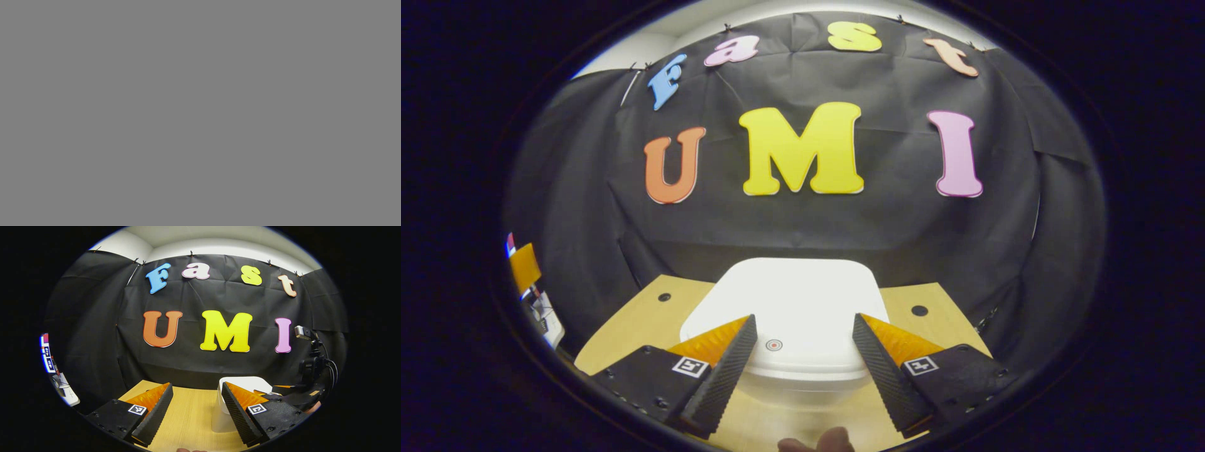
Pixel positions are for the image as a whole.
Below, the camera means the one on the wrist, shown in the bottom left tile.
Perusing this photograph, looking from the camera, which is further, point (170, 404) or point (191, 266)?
point (191, 266)

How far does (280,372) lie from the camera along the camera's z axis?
58.4cm

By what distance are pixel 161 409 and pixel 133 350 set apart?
713mm

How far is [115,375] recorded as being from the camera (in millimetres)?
556

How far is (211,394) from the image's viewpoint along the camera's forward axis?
0.606 m

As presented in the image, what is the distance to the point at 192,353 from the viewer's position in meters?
0.640

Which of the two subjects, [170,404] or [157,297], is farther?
[157,297]

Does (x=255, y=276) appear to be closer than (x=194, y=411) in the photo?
No

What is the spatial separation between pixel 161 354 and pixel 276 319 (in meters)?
0.830

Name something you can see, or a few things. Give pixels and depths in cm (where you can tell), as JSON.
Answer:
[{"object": "bin", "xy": [243, 381], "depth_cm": 36.5}, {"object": "monitor", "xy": [46, 358]}, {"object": "white side desk", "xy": [68, 397]}, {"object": "table", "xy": [190, 417], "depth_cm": 36.6}]

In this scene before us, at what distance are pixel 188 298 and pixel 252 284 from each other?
0.513 meters

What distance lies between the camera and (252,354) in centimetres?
62.7

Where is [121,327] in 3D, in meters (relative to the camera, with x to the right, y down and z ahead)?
(-0.584, -0.097, 0.607)

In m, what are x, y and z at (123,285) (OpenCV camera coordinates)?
(-0.627, -0.495, 0.558)

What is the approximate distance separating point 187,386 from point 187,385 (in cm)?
1.0

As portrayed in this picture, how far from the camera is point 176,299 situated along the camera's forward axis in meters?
0.665

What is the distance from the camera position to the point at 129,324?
24.24 inches

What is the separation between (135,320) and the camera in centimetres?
62.2
